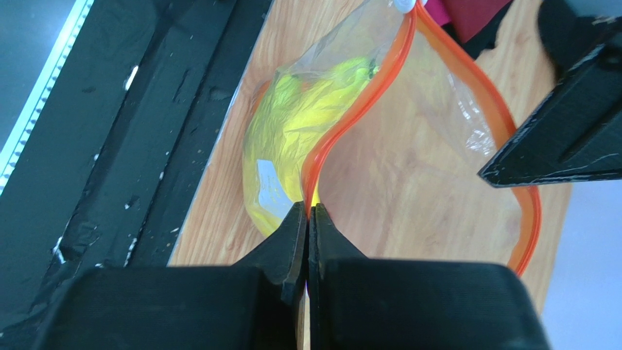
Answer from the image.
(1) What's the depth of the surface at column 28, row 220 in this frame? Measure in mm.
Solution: I'd say 283 millimetres.
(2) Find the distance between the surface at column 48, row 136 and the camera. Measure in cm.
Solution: Close to 28.7 centimetres.
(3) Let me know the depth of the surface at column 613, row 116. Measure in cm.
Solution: It's roughly 13.0 centimetres from the lens.
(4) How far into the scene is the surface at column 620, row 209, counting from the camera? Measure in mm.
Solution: Maybe 582 millimetres.
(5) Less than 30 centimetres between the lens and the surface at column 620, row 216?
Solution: No.
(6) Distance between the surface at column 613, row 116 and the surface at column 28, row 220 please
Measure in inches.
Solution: About 16.4 inches apart.
